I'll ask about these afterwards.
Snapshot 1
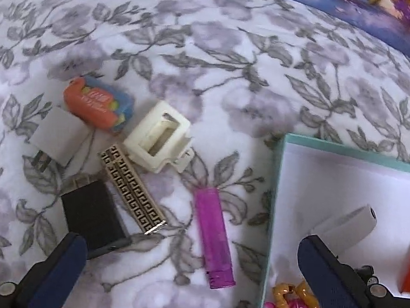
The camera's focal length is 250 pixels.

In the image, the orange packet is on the left.
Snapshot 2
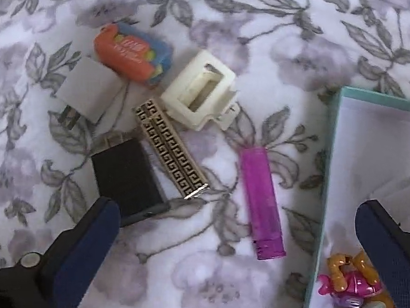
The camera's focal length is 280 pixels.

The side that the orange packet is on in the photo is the left.
